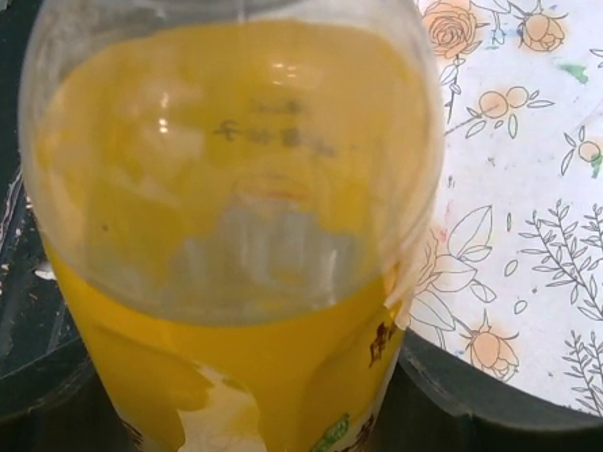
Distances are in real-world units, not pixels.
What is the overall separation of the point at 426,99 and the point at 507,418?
19.2cm

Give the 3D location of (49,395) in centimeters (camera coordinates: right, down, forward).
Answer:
(-3.8, 2.6, 7.7)

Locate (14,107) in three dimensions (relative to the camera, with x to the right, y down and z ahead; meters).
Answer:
(-0.162, -0.067, 0.288)

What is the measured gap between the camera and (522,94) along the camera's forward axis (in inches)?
9.22

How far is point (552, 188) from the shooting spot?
0.221m

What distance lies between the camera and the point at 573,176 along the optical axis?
0.725 feet

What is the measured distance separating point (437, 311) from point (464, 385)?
13.2cm

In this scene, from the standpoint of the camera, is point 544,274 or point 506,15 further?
point 506,15

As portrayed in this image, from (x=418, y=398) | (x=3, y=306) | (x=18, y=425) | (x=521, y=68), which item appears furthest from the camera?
(x=3, y=306)

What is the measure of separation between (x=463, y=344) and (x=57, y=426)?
17.1 cm

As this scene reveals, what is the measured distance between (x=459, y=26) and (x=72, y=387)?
0.755ft

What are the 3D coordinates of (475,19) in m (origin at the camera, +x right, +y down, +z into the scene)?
(0.078, -0.093, 0.248)

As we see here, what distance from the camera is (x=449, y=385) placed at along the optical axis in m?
0.087

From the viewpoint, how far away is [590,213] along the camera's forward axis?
21.6 centimetres

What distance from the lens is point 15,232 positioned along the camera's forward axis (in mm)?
268

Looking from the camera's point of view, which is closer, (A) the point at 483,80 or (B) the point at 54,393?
(B) the point at 54,393

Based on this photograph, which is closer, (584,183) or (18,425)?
(18,425)

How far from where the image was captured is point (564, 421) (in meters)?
0.068

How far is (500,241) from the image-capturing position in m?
0.219

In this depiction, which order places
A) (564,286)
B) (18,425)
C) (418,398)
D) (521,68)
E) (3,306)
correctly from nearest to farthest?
(18,425) < (418,398) < (564,286) < (521,68) < (3,306)

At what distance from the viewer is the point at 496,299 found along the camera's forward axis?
21.3cm

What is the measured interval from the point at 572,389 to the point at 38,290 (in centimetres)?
24.1

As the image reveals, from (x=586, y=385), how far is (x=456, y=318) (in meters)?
0.050
